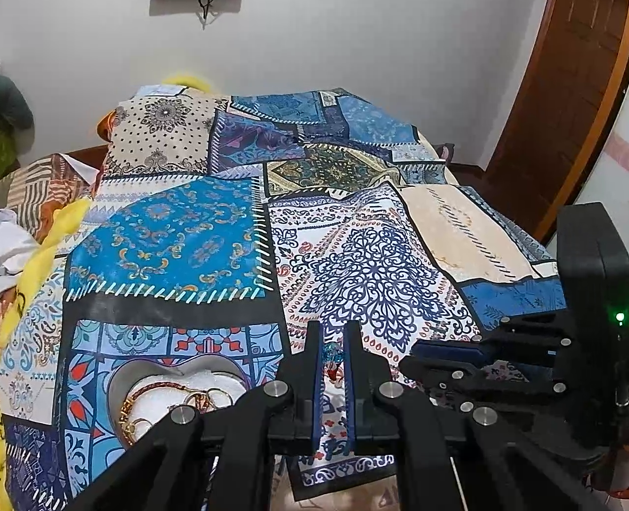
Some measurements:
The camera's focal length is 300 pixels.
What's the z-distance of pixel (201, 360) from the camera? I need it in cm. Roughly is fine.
18
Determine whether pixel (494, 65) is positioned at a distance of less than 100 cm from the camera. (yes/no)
No
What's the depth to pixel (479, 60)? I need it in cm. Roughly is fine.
143
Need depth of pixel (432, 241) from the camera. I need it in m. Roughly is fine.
0.32
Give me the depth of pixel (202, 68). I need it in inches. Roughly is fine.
45
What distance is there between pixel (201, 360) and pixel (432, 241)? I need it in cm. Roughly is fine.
26
